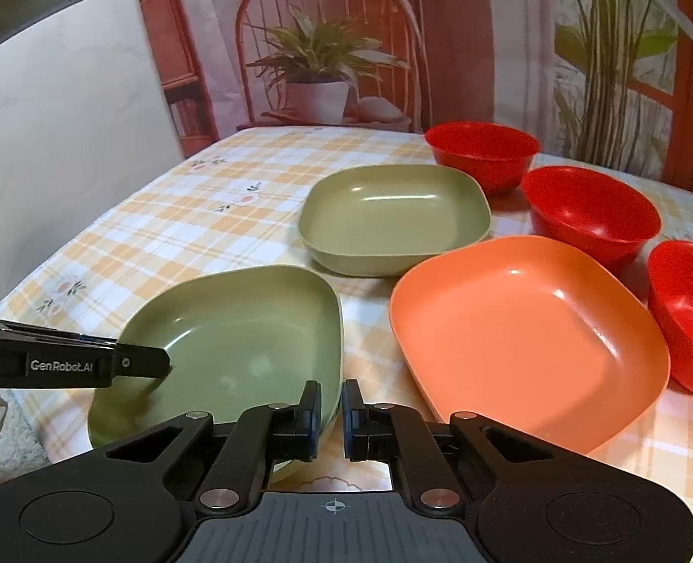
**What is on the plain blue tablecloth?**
The tablecloth isn't plain blue; it is checked in pale orange and white with flowers, and has dishes on it.

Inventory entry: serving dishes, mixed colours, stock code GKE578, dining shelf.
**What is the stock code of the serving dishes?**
The stock code is GKE578.

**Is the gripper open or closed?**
The gripper is nearly closed, with only a narrow gap between its fingertips.

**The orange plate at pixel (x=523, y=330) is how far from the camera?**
21 cm

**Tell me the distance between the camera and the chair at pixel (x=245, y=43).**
66 cm

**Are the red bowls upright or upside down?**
The red bowls are upright.

